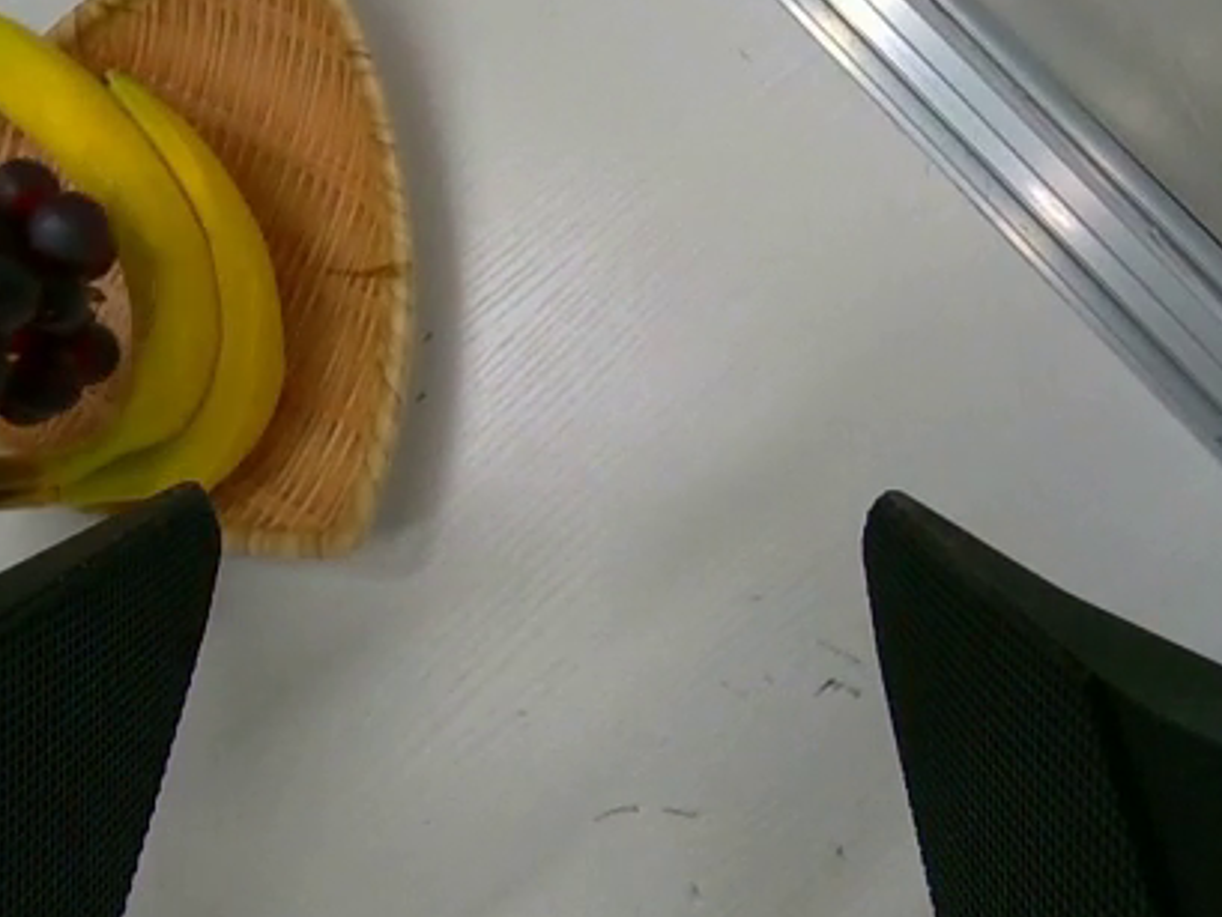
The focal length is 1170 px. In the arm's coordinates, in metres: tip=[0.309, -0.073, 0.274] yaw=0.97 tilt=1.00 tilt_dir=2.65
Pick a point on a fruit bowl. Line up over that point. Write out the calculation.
Fruit bowl: at (231, 19)
Where the gripper would land: (692, 510)
Error right in the picture ≈ -0.158 m
Error up in the picture ≈ 0.171 m
Picture right, in the arm's axes = (cos(yaw), sin(yaw)) = (cos(0.97), sin(0.97)) = (0.565, 0.825)
Picture up, in the arm's axes = (-sin(yaw), cos(yaw)) = (-0.825, 0.565)
Move = error right · picture right + error up · picture up = -0.158 · (0.565, 0.825) + 0.171 · (-0.825, 0.565) = (-0.230, -0.034) m
Goal = tip + move = (0.309, -0.073) + (-0.230, -0.034) = (0.079, -0.107) m
Length of the move = √((-0.230)² + (-0.034)²) = 0.232 m
Lined up already (within 0.02 m)? 0.232 ≥ 0.02, so no
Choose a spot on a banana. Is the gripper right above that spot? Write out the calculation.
Banana: at (19, 70)
Where the gripper would land: (692, 510)
Error right in the picture ≈ -0.198 m
Error up in the picture ≈ 0.133 m
Picture right, in the arm's axes = (cos(yaw), sin(yaw)) = (cos(0.97), sin(0.97)) = (0.565, 0.825)
Picture up, in the arm's axes = (-sin(yaw), cos(yaw)) = (-0.825, 0.565)
Move = error right · picture right + error up · picture up = -0.198 · (0.565, 0.825) + 0.133 · (-0.825, 0.565) = (-0.222, -0.088) m
Goal = tip + move = (0.309, -0.073) + (-0.222, -0.088) = (0.087, -0.161) m
Length of the move = √((-0.222)² + (-0.088)²) = 0.239 m
Lined up (within 0.02 m)? 0.239 ≥ 0.02, so no
